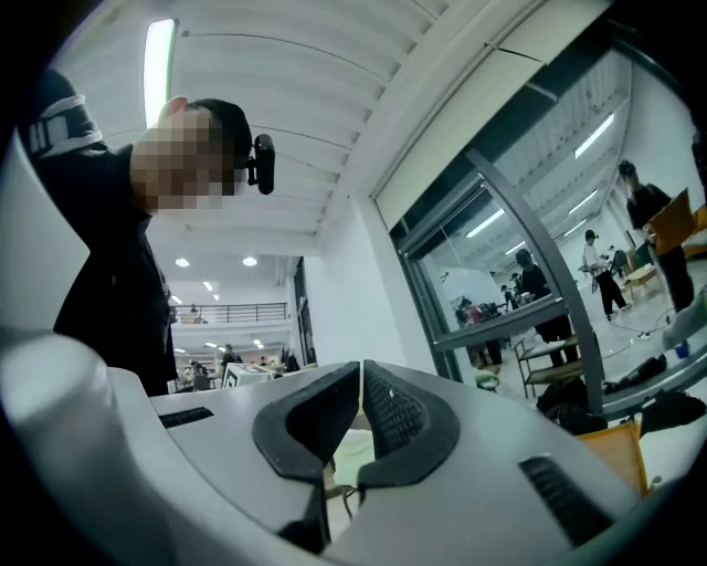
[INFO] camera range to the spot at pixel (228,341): 4.91 meters
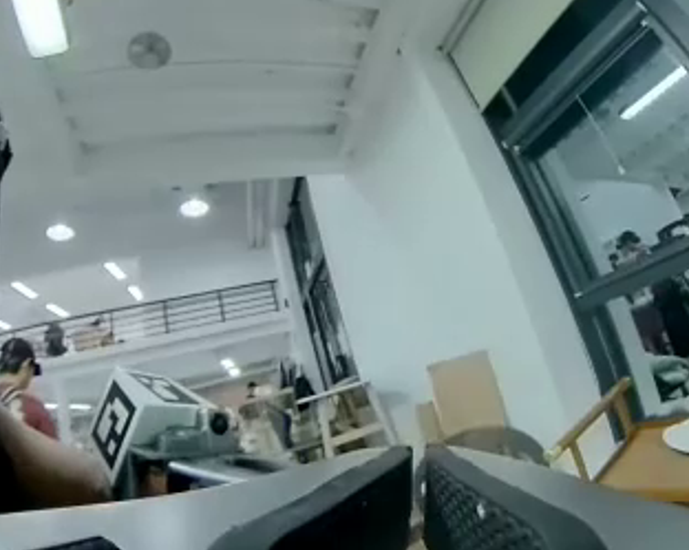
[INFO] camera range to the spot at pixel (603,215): 1.13 meters
